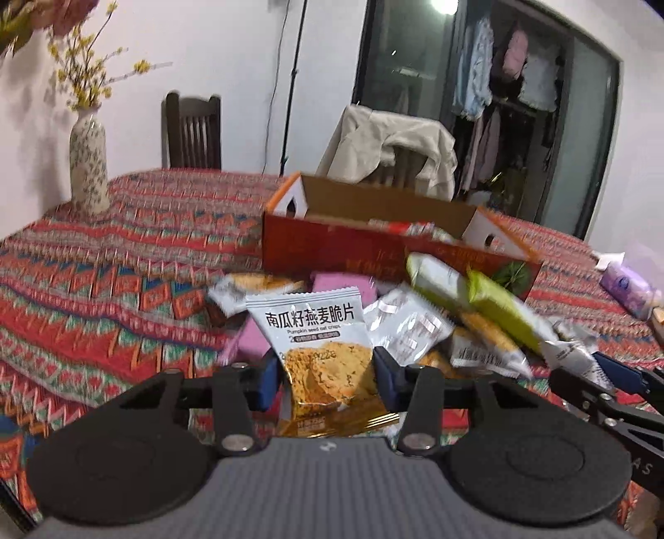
Find the distance between the spot at pixel <358, 152> and the camera. Use cm. About 119.4 cm.
I'm trying to figure out if the spot at pixel <385, 177> or the spot at pixel <371, 401> is closer to the camera. Which? The nearer one is the spot at pixel <371, 401>.
Can you tell how far the spot at pixel <135, 315> is from the camera in cm? Maybe 23.5 cm.
In this picture, how far from the camera is the spot at pixel <425, 361> in cm? Roughly 22.6 cm.
From where this photo was taken, how far away is the spot at pixel <510, 209> in cm? About 353.7 cm.
How much distance separates the camera from the spot at pixel <448, 125> in cm? Its depth is about 183.3 cm.
